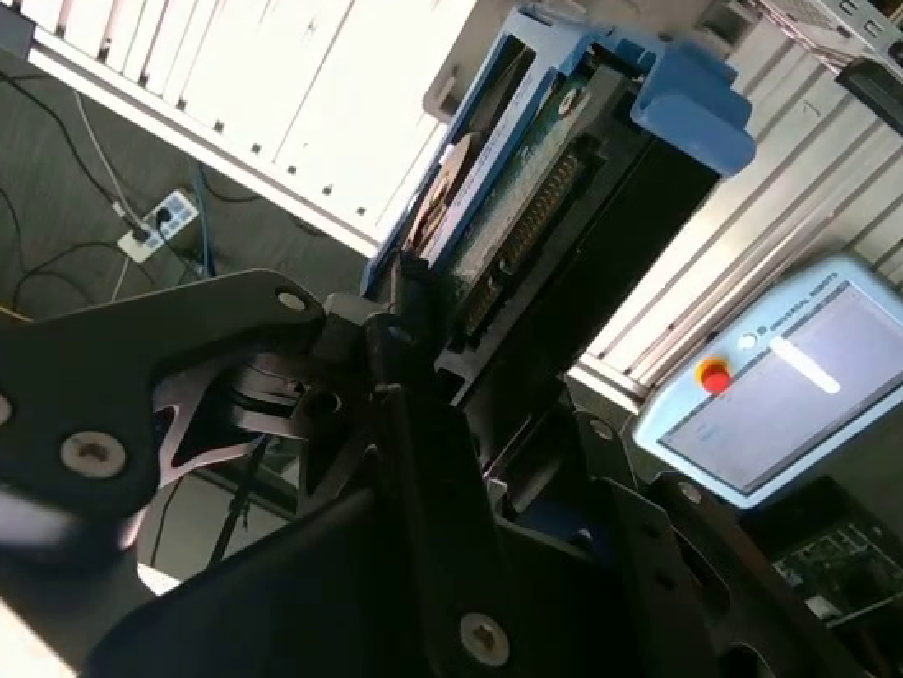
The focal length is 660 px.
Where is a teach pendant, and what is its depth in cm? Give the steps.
Position in the image: (790, 384)
Opposite edges: (669, 465), (901, 300)
Size in pixels = √((901 - 669)² + (465 - 300)²) = 285 px
Real size ≈ 29.9 cm
Depth = focal length · real size / size in pixels = 660 · 29.9 / 285 = 69.2 cm
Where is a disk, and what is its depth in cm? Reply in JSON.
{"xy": [533, 186], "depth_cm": 12.0}
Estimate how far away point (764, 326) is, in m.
0.677
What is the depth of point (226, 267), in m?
1.651
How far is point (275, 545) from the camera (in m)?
0.072
